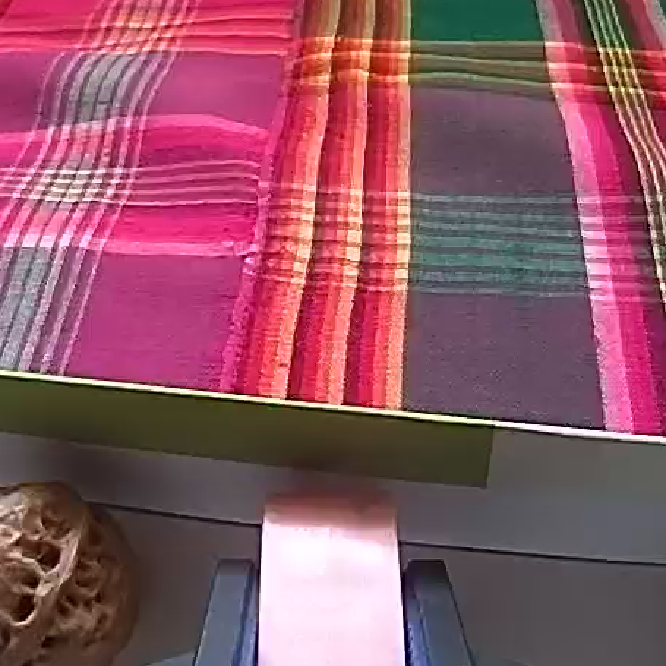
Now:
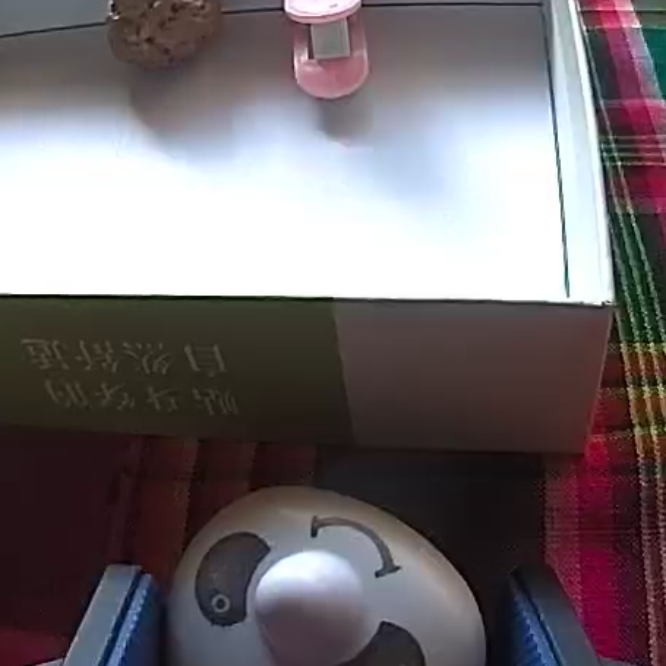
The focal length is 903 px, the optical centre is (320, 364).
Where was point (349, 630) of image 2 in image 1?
out of view
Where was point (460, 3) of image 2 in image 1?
[558, 559]
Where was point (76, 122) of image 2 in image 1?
out of view
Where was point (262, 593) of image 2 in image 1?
out of view
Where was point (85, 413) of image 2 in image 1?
out of view
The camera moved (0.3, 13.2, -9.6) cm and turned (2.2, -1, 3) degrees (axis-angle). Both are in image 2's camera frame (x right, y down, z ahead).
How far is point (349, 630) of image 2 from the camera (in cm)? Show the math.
Same point in image 1: out of view, so can't triangulate
Depth ≈ 10.5 cm
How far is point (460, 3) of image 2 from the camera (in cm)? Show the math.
Same point in image 1: (558, 559)
Lens distortion: too large to triangulate
Depth ≈ 23.0 cm
